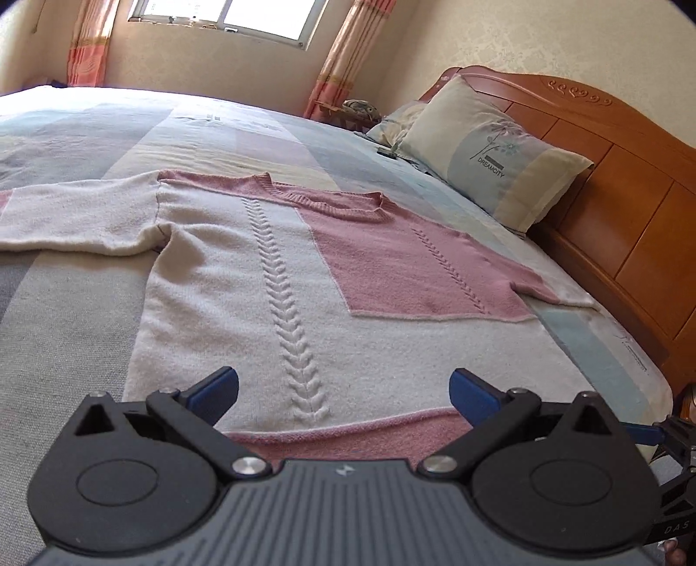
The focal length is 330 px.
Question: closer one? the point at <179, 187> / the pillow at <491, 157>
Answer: The nearer one is the point at <179, 187>.

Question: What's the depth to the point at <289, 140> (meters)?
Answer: That's 0.734 m.

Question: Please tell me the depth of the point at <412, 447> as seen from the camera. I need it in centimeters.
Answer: I'd say 16.9 cm.

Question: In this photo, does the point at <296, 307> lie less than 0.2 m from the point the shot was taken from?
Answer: No

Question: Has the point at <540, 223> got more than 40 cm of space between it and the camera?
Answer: Yes

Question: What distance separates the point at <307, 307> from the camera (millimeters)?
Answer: Looks like 244 mm.

